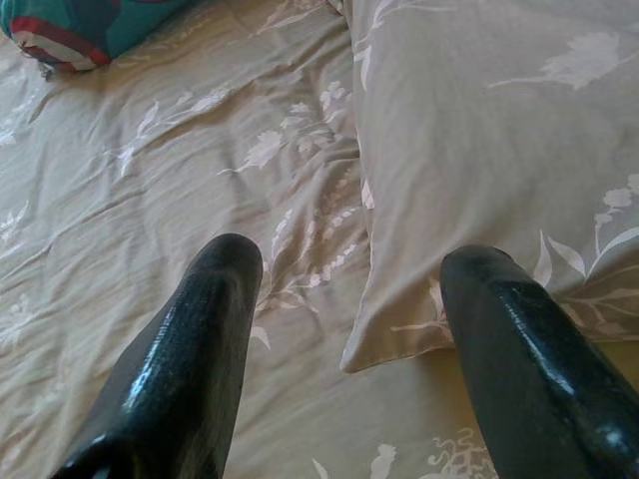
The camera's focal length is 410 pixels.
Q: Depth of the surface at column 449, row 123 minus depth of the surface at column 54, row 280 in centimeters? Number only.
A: -17.1
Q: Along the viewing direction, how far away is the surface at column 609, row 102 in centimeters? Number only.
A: 29.8
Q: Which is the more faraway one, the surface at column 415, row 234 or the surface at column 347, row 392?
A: surface at column 347, row 392
